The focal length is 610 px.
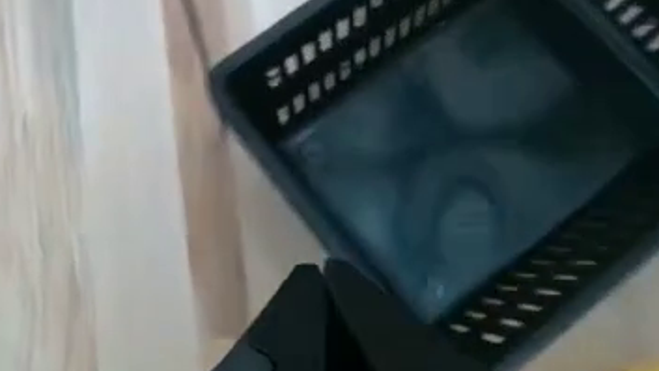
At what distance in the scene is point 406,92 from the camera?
0.893 feet

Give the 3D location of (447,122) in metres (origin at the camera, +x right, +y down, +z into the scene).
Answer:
(0.050, -0.028, 0.270)

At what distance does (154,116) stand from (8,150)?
7.0 centimetres

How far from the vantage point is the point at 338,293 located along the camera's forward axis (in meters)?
0.090

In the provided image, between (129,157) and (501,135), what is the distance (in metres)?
0.165

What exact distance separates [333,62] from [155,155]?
9.4 centimetres

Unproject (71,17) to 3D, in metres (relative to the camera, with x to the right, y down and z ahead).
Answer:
(-0.127, -0.083, 0.283)

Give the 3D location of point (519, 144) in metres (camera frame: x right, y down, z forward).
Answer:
(0.080, -0.018, 0.269)

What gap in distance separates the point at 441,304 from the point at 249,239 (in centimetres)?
8.5

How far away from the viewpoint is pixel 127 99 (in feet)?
0.902

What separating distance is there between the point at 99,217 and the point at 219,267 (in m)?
0.059

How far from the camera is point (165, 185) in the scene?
267 mm

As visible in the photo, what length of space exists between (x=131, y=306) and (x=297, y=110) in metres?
0.111

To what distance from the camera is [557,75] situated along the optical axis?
27.7 cm

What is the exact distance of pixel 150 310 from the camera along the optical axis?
0.254 metres

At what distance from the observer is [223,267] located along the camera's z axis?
0.261 metres

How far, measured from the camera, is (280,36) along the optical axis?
196mm

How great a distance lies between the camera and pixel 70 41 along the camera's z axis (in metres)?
0.280
